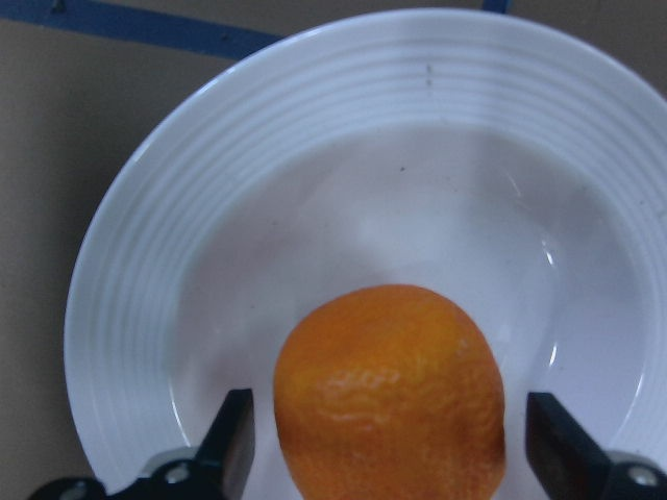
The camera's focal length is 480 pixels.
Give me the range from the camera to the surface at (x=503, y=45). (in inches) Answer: About 5.3 inches.
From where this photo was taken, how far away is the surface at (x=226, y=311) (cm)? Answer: About 17.3 centimeters.
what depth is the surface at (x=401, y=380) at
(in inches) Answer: About 4.8 inches.
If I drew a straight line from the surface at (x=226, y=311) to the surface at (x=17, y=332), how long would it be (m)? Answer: About 0.083 meters.
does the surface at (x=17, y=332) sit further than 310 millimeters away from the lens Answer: No.
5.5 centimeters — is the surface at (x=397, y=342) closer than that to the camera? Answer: No.
